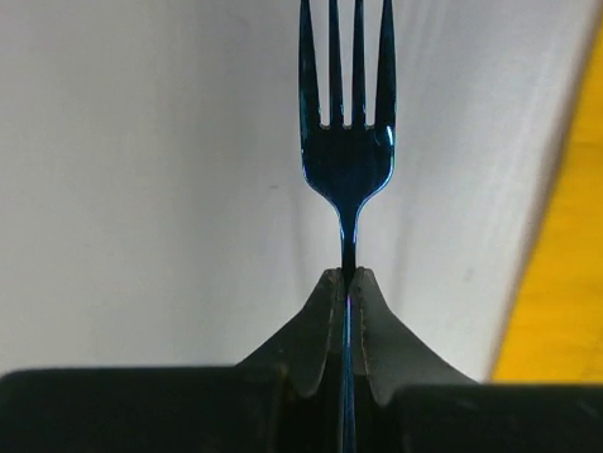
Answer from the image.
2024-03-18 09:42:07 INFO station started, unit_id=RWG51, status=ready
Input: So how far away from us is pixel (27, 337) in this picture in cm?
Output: 23.0
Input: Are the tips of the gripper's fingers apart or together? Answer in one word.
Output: Together
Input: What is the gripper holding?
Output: a shiny blue fork
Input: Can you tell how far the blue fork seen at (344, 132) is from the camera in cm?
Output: 13.0
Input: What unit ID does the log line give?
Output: RWG51
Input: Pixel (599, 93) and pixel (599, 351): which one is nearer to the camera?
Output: pixel (599, 93)
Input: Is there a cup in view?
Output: No, there is no cup in view.
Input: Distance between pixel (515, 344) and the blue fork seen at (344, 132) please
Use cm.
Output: 13.8
